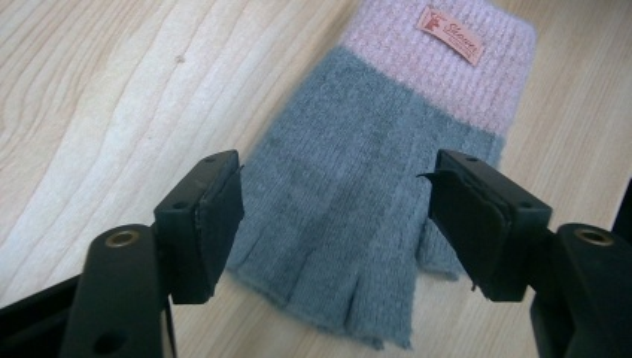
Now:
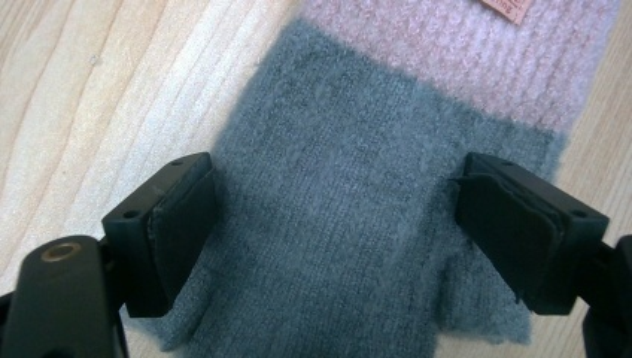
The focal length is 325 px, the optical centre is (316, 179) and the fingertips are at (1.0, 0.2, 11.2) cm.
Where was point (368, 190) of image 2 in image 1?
[378, 160]
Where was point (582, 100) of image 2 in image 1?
[511, 116]
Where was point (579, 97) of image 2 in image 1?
[509, 114]
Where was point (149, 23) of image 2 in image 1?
[221, 38]
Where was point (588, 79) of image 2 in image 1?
[514, 103]
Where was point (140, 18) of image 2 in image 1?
[215, 33]
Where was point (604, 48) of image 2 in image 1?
[523, 86]
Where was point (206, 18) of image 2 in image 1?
[263, 40]
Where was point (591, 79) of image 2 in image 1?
[516, 104]
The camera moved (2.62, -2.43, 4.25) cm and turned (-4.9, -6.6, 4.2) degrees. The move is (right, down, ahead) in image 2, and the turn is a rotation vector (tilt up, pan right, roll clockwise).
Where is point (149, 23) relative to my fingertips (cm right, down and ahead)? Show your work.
Match in image 1: (221, 38)
Lens distortion: small
Corrected for the turn = (221, 38) rotated by (4.9, 6.6, -4.2) degrees = (246, 15)
Parallax in x = 246 − 149 = 97 px
Pixels from centre = 246 − 316 = -70 px
Depth = (focal length × move right − pixels from centre × move ahead) / parallax = (325 × 2.62 − (-70) × 4.25) / 97 = (851.5 − (-297.5)) / 97 = 1149 / 97 = 11.8 cm
Right of the camera = (x − centre x) × depth / focal length = (149 − 316) × 11.8 / 325 = -6.1 cm
Down from the camera = (y − centre y) × depth / focal length = (23 − 179) × 11.8 / 325 = -5.7 cm
From the fingertips = (right, down, depth) − fingertips = (-6.1, -5.7, 11.8) − (1.0, 0.2, 11.2) = (-7.1, -5.9, 0.6) cm
If I closed now, would that point be between the fingertips? no
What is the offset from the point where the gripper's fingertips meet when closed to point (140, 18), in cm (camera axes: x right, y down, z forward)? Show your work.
Match in image 1: (215, 33)
Lens distortion: small
Corrected for the turn = (215, 33) rotated by (4.9, 6.6, -4.2) degrees = (240, 10)
Parallax in x = 240 − 140 = 100 px
Pixels from centre = 240 − 316 = -76 px
Depth = (focal length × move right − pixels from centre × move ahead) / parallax = (325 × 2.62 − (-76) × 4.25) / 100 = (851.5 − (-323)) / 100 = 1174.5 / 100 = 11.7 cm
Right of the camera = (x − centre x) × depth / focal length = (140 − 316) × 11.7 / 325 = -6.3 cm
Down from the camera = (y − centre y) × depth / focal length = (18 − 179) × 11.7 / 325 = -5.8 cm
From the fingertips = (right, down, depth) − fingertips = (-6.3, -5.8, 11.7) − (1.0, 0.2, 11.2) = (-7.3, -6.0, 0.5) cm
If I closed now, would that point be between the fingertips? no
